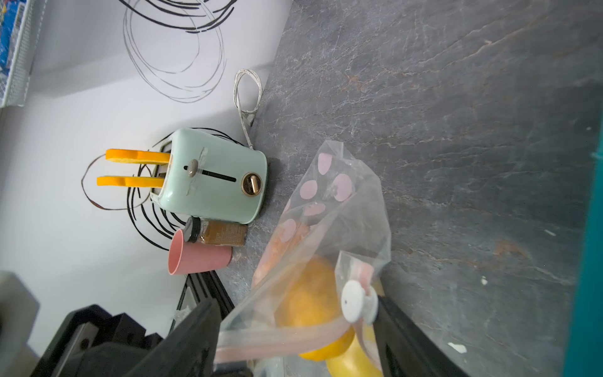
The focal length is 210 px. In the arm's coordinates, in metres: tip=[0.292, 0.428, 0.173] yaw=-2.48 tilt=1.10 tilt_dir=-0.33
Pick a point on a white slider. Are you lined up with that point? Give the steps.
White slider: pixel (354, 301)
Spot straight below the gripper: (420, 293)
Error right in the picture ~ 0.023 m, ignoring height (the point only appears left of the landing spot because of the viewpoint)
Error up in the picture ~ 0.004 m
Picture right, in the arm's axes = (cos(yaw), sin(yaw)) = (cos(-2.48), sin(-2.48)) = (-0.789, -0.614)
Picture up, in the arm's axes = (-sin(yaw), cos(yaw)) = (0.614, -0.789)
Move = error right * picture right + error up * picture up = 0.023 * (-0.789, -0.614) + 0.004 * (0.614, -0.789) = (-0.016, -0.017) m
New position = tip + move = (0.292, 0.428) + (-0.016, -0.017) = (0.276, 0.411) m
Distance to move = sqrt((-0.016)**2 + (-0.017)**2) = 0.023 m
Lined up (within 0.02 m)? 0.023 >= 0.02, so no
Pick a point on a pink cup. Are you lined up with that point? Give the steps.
Pink cup: pixel (196, 258)
Spot straight below the gripper: (420, 293)
Error right in the picture ~ -0.342 m
Error up in the picture ~ 0.039 m
Picture right, in the arm's axes = (cos(yaw), sin(yaw)) = (cos(-2.48), sin(-2.48)) = (-0.789, -0.614)
Picture up, in the arm's axes = (-sin(yaw), cos(yaw)) = (0.614, -0.789)
Move = error right * picture right + error up * picture up = -0.342 * (-0.789, -0.614) + 0.039 * (0.614, -0.789) = (0.294, 0.179) m
New position = tip + move = (0.292, 0.428) + (0.294, 0.179) = (0.586, 0.607) m
Distance to move = sqrt(0.294**2 + 0.179**2) = 0.344 m
Lined up (within 0.02 m)? 0.344 >= 0.02, so no
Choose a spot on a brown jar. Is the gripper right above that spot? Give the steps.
Brown jar: pixel (218, 232)
Spot straight below the gripper: (420, 293)
Error right in the picture ~ -0.301 m
Error up in the picture ~ 0.080 m
Picture right, in the arm's axes = (cos(yaw), sin(yaw)) = (cos(-2.48), sin(-2.48)) = (-0.789, -0.614)
Picture up, in the arm's axes = (-sin(yaw), cos(yaw)) = (0.614, -0.789)
Move = error right * picture right + error up * picture up = -0.301 * (-0.789, -0.614) + 0.080 * (0.614, -0.789) = (0.287, 0.122) m
New position = tip + move = (0.292, 0.428) + (0.287, 0.122) = (0.579, 0.550) m
Distance to move = sqrt(0.287**2 + 0.122**2) = 0.312 m
Lined up (within 0.02 m)? 0.312 >= 0.02, so no
